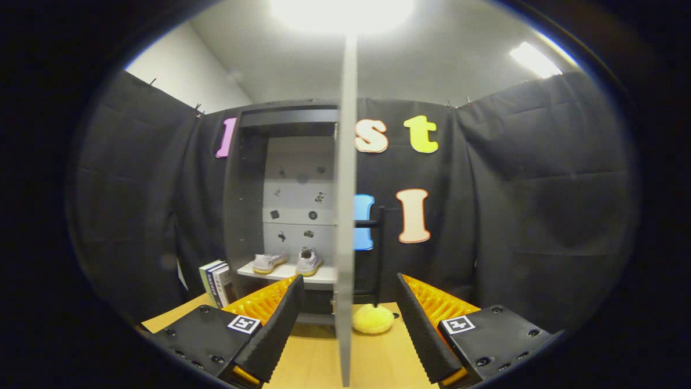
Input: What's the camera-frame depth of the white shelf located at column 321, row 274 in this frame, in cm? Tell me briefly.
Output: Depth: 55.0 centimetres.
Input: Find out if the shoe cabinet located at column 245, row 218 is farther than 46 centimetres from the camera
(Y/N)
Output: Y.
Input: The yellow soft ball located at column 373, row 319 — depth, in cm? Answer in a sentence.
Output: It's roughly 54.8 centimetres from the lens.
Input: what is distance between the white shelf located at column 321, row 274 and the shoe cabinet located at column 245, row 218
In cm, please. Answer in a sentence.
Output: I'd say 35.0 centimetres.
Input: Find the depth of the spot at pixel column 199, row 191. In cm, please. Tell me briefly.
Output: Roughly 81.8 centimetres from the viewpoint.
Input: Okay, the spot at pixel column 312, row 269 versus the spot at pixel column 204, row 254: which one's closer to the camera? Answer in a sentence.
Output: The spot at pixel column 312, row 269 is closer to the camera.
